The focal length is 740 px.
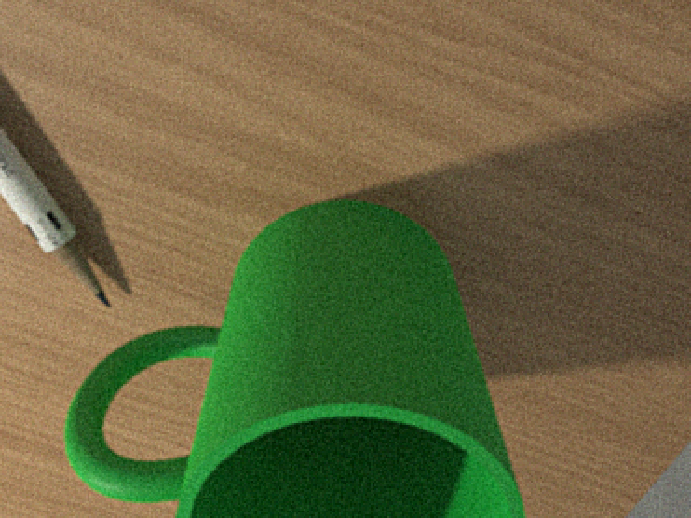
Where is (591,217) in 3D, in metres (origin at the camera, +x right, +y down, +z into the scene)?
(0.077, -0.013, 0.235)

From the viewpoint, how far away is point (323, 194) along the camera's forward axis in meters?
0.230

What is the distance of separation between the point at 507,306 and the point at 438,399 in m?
0.106

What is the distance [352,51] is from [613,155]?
0.278 ft

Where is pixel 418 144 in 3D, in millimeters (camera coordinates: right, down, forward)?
(22, -34, 223)

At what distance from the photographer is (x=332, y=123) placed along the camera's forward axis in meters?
0.220

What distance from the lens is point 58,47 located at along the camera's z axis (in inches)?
8.18

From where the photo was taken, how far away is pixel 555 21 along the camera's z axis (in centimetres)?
20.8

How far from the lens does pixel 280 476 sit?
21.7 centimetres

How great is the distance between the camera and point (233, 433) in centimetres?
14.5

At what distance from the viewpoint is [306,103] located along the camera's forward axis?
21.7 cm

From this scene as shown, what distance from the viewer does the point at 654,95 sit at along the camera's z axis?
0.218 metres
